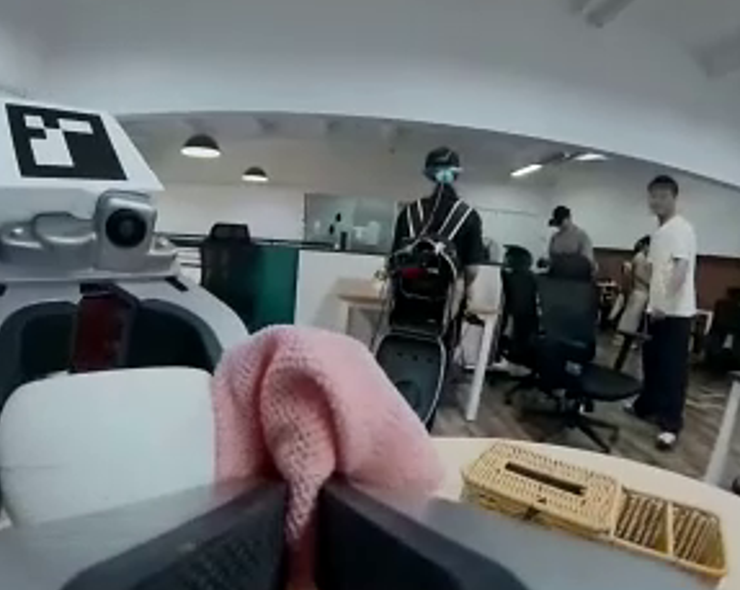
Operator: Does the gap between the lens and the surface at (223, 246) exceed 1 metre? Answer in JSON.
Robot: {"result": true}
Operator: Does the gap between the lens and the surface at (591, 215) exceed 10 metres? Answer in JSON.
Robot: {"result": false}
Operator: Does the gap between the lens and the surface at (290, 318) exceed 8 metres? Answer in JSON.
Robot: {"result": false}
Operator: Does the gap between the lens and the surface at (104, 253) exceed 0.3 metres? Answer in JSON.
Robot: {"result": false}
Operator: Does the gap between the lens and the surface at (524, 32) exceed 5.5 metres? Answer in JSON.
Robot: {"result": false}
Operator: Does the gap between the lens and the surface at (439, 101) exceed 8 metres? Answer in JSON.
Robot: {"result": false}
